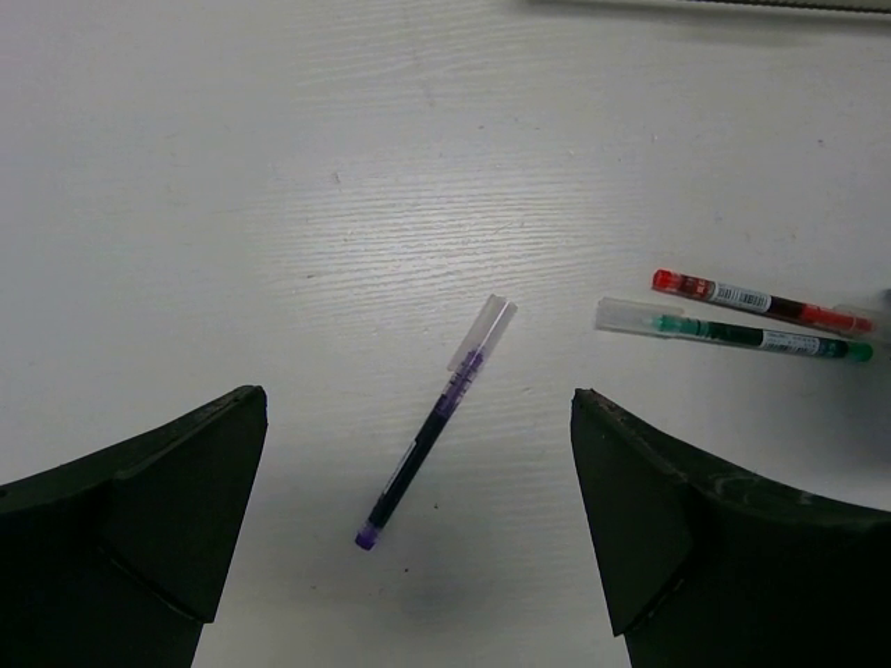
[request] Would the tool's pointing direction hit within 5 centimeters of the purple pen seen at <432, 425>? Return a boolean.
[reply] False
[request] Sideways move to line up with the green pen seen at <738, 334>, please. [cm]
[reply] Close to 15.8 centimeters to the right.
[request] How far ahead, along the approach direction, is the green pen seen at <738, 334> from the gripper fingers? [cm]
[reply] About 9.5 centimeters, forward only.
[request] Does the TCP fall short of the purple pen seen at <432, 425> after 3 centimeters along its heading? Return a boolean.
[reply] True
